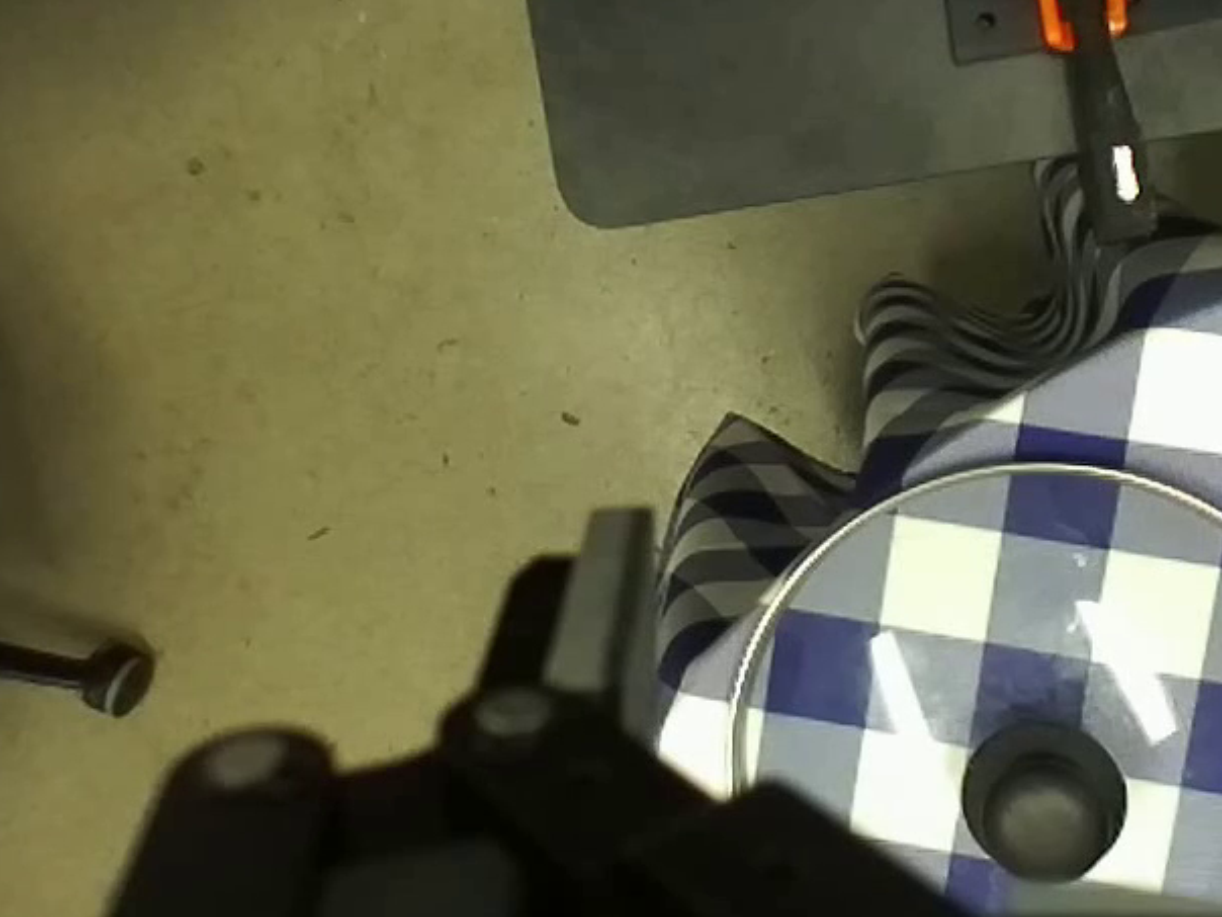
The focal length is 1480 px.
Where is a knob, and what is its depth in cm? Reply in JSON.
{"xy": [1044, 800], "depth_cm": 53.4}
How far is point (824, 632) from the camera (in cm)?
59.5
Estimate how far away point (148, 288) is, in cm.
158.6
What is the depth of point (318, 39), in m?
1.519
